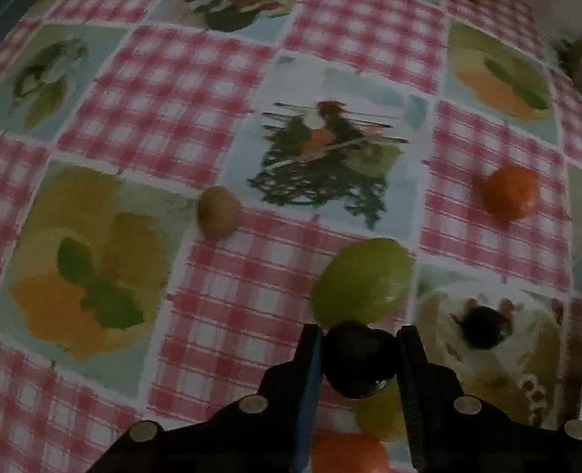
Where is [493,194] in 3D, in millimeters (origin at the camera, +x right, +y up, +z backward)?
(124, 26, -200)

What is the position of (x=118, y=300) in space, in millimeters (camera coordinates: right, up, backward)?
(-95, -34, -182)

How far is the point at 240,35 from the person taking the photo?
0.248 meters

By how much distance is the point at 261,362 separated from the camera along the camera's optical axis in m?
0.178

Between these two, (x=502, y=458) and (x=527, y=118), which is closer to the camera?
(x=502, y=458)

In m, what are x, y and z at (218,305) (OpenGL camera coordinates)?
(-0.038, -0.035, -0.186)

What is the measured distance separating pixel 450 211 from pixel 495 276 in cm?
5.1

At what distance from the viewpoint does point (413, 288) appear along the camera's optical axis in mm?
196

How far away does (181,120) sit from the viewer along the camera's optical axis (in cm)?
22.1

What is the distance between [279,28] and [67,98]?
6.70 inches

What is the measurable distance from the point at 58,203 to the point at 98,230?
0.038 metres

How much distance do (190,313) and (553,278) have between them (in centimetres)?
23.2

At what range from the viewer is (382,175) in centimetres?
21.8

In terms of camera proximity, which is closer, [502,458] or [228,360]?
[502,458]

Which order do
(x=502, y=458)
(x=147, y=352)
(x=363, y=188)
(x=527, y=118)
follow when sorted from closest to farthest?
1. (x=502, y=458)
2. (x=147, y=352)
3. (x=363, y=188)
4. (x=527, y=118)

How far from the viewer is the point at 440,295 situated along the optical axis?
195 mm

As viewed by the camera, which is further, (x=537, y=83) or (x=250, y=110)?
(x=537, y=83)

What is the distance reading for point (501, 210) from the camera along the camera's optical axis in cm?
20.0

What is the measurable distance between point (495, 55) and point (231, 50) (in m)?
0.232

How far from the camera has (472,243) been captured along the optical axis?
0.680 feet

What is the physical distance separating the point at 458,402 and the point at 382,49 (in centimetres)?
26.1

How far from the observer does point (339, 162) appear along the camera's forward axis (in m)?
0.218

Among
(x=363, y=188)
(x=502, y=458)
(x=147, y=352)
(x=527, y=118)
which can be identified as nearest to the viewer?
(x=502, y=458)
